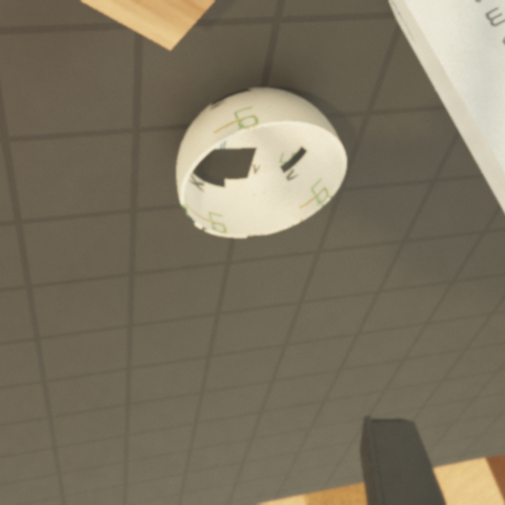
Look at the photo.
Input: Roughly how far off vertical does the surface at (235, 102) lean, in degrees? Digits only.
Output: 19
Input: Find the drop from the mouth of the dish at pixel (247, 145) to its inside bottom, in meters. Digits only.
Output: 0.030
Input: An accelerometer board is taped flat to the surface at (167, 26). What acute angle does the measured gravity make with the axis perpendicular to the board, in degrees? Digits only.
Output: 0
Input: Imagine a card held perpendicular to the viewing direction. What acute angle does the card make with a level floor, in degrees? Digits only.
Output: 56
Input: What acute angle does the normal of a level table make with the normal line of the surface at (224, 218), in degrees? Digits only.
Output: 84
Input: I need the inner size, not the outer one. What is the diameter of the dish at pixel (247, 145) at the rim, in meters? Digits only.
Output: 0.075
